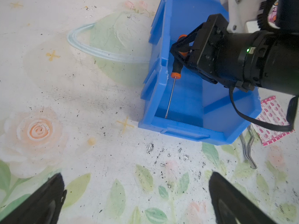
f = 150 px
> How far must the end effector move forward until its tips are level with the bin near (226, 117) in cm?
15.1 cm
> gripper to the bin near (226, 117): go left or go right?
right
